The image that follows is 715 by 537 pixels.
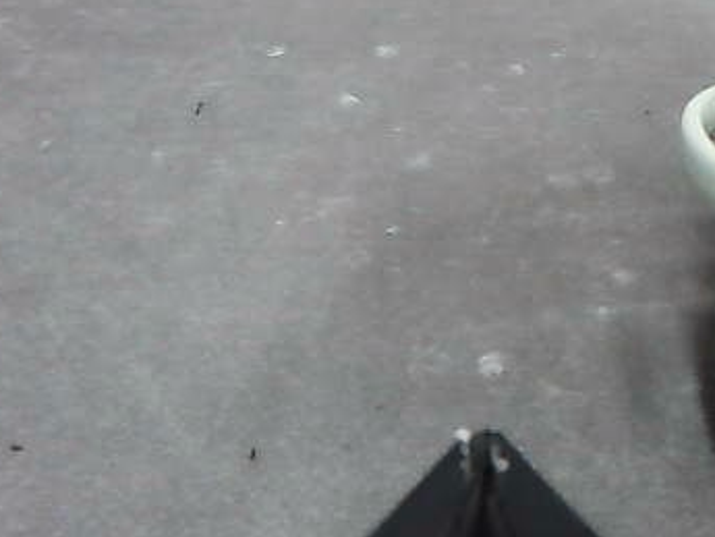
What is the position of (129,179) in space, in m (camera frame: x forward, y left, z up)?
(0.455, 0.104, 0.041)

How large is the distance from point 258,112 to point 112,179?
0.09 metres

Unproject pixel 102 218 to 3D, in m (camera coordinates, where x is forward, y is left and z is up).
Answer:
(0.427, 0.109, 0.021)

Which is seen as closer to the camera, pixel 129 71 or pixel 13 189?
pixel 13 189

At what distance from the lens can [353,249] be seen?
39.4 cm

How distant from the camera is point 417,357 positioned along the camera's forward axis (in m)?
0.33

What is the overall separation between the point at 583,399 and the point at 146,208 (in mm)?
220

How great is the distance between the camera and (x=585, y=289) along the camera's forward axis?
0.36 m

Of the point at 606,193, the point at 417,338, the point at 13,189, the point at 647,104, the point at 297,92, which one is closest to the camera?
the point at 417,338

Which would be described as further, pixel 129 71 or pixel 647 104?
pixel 129 71

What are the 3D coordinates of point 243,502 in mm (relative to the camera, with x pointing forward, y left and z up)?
(284, 33, -69)

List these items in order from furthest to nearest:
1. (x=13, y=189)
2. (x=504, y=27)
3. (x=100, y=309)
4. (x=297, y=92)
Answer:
(x=504, y=27)
(x=297, y=92)
(x=13, y=189)
(x=100, y=309)

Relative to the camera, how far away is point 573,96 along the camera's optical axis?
50.5 centimetres

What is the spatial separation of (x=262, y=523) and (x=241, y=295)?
4.52 inches

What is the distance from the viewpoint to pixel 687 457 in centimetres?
28.2

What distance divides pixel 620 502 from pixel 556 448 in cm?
2.8

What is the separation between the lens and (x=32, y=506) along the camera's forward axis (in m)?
0.29

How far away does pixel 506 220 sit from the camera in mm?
404

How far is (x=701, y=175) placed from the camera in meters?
0.19

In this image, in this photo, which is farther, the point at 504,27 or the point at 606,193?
the point at 504,27

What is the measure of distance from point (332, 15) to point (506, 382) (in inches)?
14.80

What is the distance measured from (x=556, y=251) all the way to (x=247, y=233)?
0.13m

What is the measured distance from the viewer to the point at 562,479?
280 millimetres
